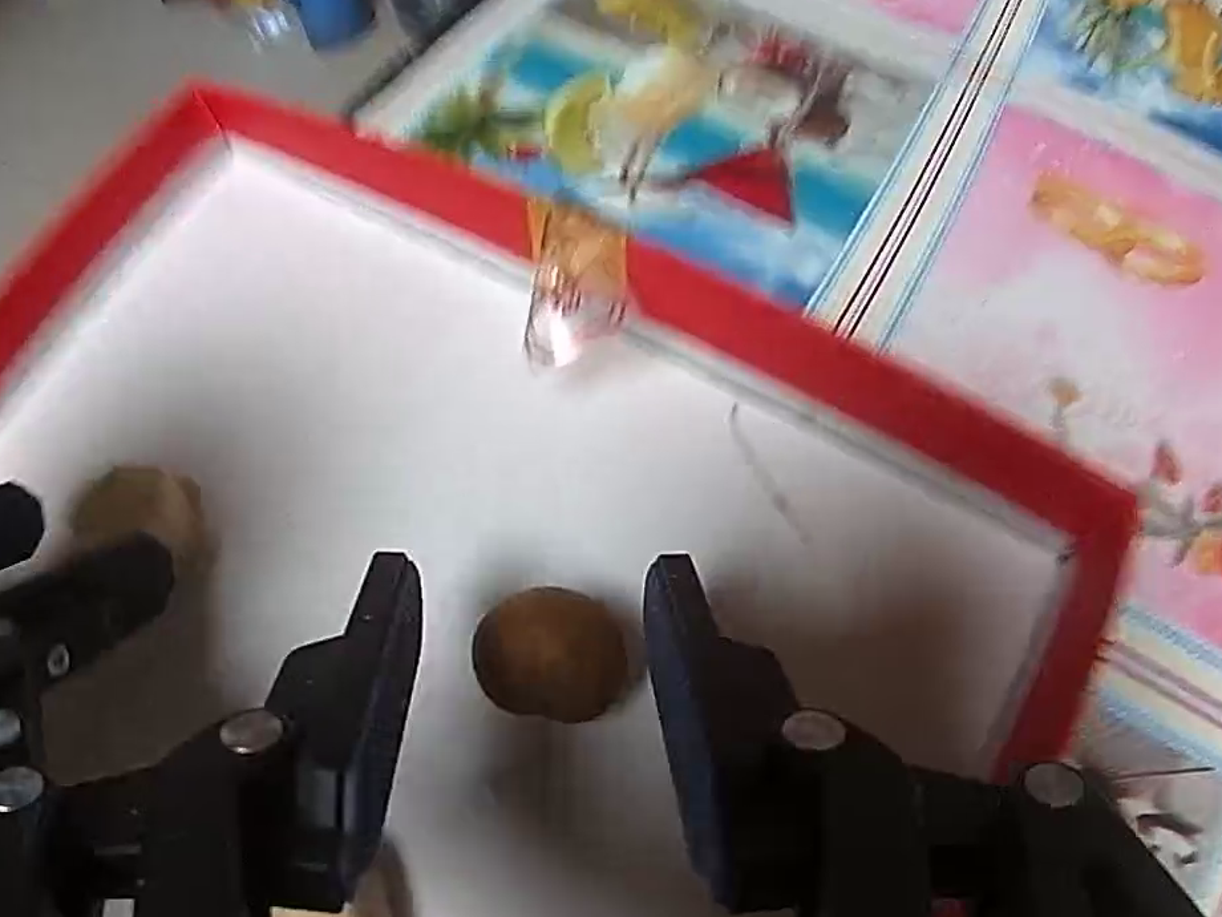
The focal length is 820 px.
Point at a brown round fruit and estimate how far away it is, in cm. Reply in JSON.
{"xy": [551, 657], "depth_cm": 12.2}
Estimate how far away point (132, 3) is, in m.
2.021
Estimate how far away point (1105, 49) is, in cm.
20.6
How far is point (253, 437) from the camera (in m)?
0.181
